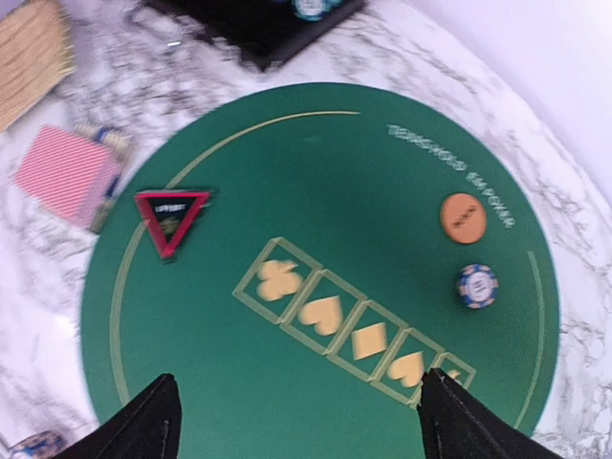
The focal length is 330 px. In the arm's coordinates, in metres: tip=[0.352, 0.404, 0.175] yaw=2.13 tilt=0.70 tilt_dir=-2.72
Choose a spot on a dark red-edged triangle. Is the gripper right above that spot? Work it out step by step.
Dark red-edged triangle: pixel (160, 207)
Where the gripper would land: (276, 341)
Gap right in the image ≈ -0.096 m
Gap up in the image ≈ 0.104 m
Image right, in the arm's axes = (cos(yaw), sin(yaw)) = (cos(2.13), sin(2.13)) = (-0.531, 0.848)
Image up, in the arm's axes = (-sin(yaw), cos(yaw)) = (-0.848, -0.531)
Move = gap right * image right + gap up * image up = -0.096 * (-0.531, 0.848) + 0.104 * (-0.848, -0.531) = (-0.037, -0.137) m
Target = tip + move = (0.352, 0.404) + (-0.037, -0.137) = (0.315, 0.267) m
Distance to move = sqrt((-0.037)^2 + (-0.137)^2) = 0.142 m
Lined up (within 0.02 m)? 0.142 >= 0.02, so no
